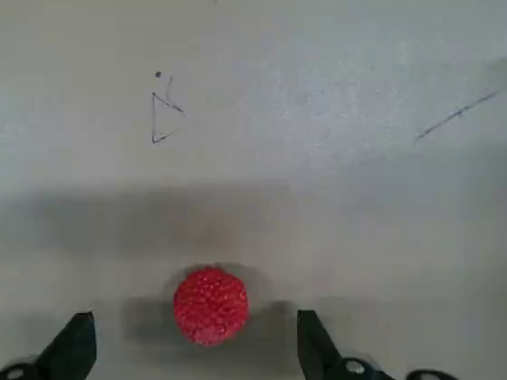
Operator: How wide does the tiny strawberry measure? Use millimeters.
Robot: 32
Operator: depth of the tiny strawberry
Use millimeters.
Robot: 142
